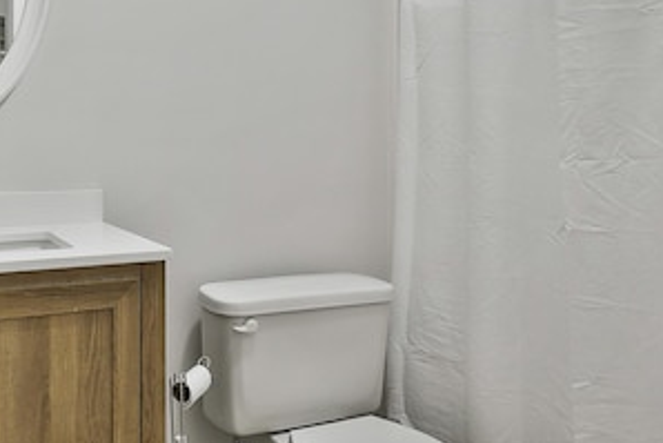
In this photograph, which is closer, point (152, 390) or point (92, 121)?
point (152, 390)

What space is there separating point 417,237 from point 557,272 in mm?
464

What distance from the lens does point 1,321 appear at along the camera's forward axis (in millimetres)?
1122

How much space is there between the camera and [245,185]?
1915 millimetres

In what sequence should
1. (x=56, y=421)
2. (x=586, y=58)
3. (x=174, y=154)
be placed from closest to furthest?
1. (x=56, y=421)
2. (x=586, y=58)
3. (x=174, y=154)

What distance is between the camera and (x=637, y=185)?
4.83 ft

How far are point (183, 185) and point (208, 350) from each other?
447mm

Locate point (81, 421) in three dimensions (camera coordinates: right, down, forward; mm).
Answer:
(-473, 375, 1225)

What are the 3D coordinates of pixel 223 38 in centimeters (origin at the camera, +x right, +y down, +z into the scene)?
(-31, -52, 183)

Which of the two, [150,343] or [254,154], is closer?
[150,343]

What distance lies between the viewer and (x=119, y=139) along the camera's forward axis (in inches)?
65.9

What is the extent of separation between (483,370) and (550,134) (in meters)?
0.61

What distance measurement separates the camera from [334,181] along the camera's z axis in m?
2.10

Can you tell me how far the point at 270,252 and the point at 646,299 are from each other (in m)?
0.94

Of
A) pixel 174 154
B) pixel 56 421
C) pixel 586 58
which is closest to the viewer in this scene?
pixel 56 421

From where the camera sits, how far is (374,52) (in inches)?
84.7

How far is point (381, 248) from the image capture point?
224 cm

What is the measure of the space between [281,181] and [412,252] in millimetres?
442

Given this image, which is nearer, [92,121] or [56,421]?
[56,421]

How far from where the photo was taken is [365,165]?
217 cm

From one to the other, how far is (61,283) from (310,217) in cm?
99

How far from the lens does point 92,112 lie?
5.33 ft

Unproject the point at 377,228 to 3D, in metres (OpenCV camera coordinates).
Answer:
(0.13, 0.01, 2.22)
